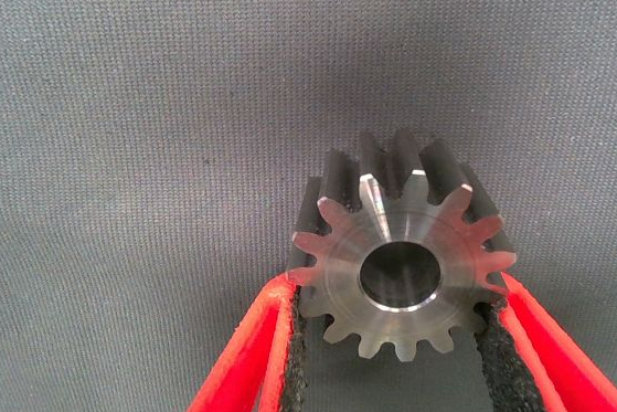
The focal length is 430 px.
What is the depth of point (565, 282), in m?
0.108
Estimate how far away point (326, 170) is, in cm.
8.3
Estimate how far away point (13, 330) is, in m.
0.117
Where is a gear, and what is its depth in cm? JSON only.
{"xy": [406, 256], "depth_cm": 8.4}
